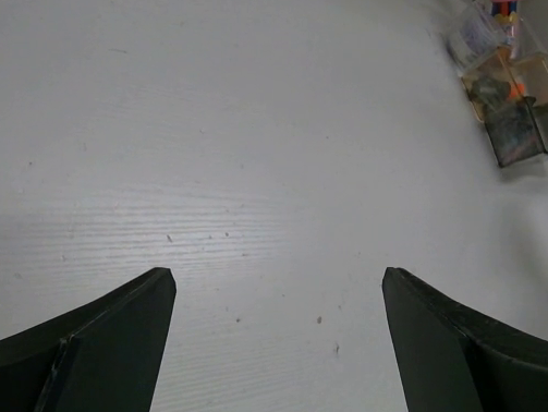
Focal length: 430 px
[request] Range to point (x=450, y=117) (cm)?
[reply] around 55.8 cm
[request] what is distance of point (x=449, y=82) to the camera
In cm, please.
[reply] around 59.2 cm
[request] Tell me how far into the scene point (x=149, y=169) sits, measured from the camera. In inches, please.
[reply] around 11.8 in
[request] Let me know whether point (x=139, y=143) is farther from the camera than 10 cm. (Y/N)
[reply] Y
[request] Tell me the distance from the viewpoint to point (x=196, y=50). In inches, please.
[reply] around 14.3 in
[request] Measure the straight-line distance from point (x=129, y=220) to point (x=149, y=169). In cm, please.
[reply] around 4.2 cm
